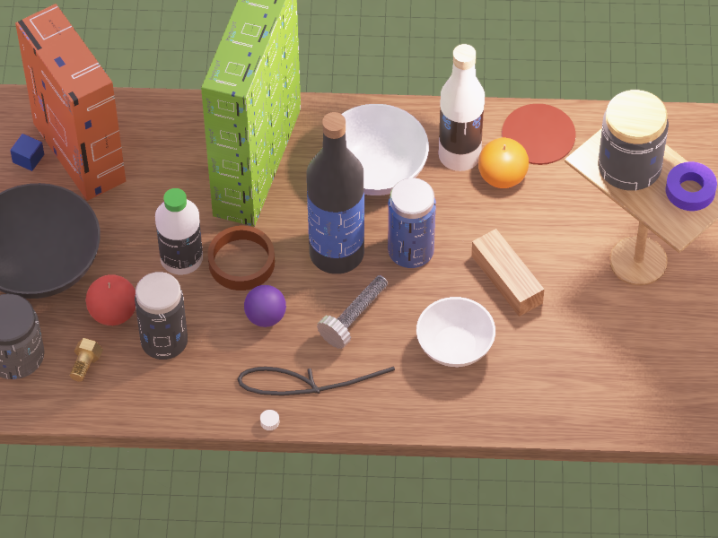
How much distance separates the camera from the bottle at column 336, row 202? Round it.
Approx. 11 feet
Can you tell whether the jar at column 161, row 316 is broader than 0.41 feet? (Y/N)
N
